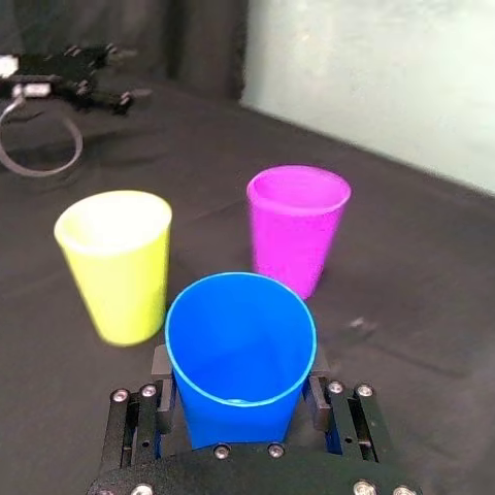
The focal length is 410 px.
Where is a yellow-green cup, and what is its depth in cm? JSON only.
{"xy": [117, 264], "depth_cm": 21.0}
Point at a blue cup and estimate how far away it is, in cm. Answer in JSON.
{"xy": [239, 330], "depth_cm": 19.0}
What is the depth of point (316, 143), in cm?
54.4
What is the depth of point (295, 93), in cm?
94.0
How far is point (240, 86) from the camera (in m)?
0.923
